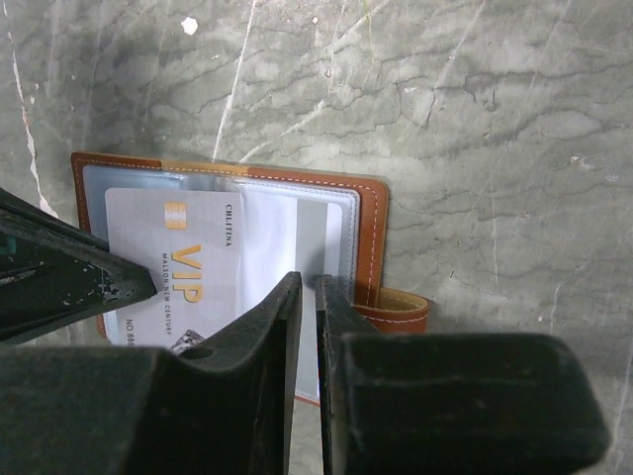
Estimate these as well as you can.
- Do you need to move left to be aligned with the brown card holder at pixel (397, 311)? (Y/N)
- N
